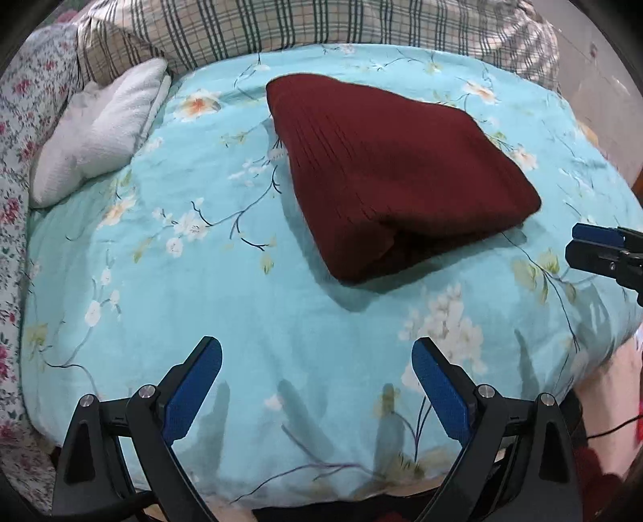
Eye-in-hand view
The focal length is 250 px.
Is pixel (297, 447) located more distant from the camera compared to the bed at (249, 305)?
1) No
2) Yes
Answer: 1) No
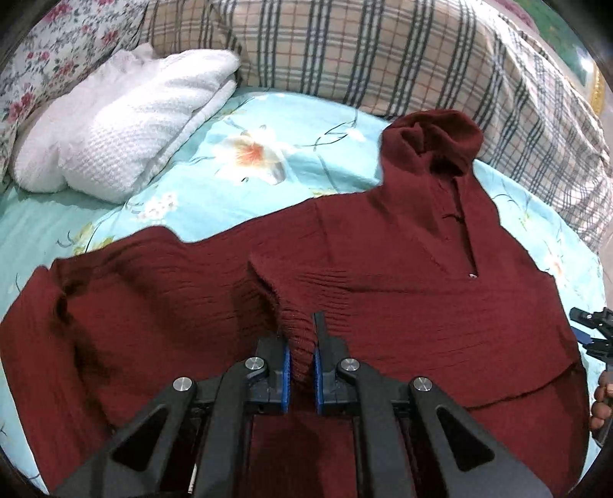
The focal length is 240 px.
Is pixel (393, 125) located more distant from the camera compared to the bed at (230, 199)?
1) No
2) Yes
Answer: 2) Yes
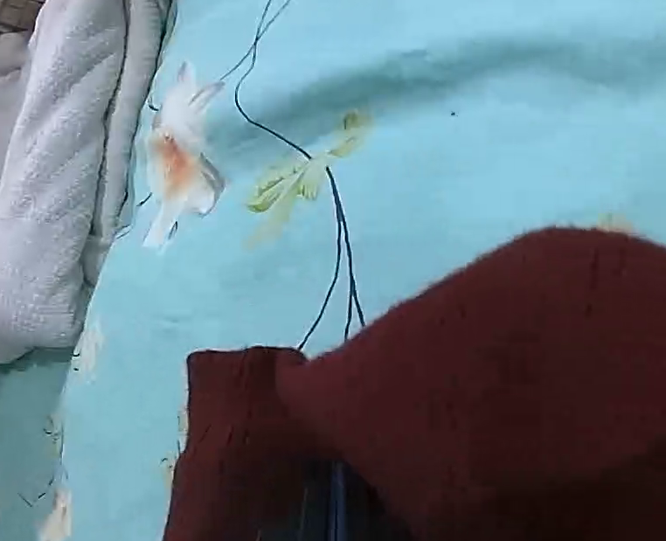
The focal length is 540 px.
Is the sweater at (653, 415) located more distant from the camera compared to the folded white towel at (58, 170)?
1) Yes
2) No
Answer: 2) No
